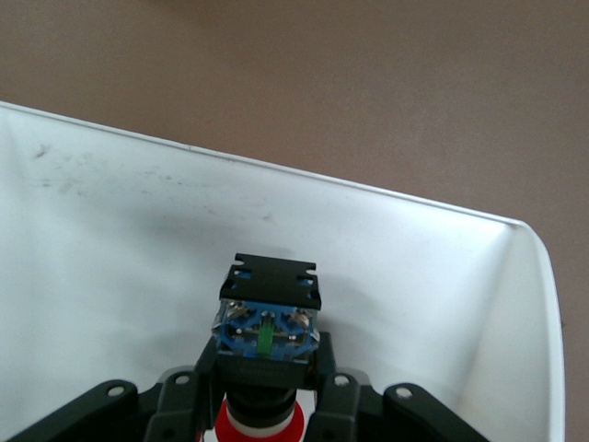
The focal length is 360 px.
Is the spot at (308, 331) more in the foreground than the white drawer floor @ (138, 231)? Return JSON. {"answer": true}
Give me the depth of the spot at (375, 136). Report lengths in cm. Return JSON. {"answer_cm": 29.1}
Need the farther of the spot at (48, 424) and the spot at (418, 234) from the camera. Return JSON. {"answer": "spot at (418, 234)"}
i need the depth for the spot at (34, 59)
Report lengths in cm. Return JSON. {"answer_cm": 30.4}
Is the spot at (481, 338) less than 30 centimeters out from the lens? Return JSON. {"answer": true}
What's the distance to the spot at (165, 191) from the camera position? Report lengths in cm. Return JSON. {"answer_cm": 19.0}
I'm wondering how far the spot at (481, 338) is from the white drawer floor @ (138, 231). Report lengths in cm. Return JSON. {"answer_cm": 18.4}
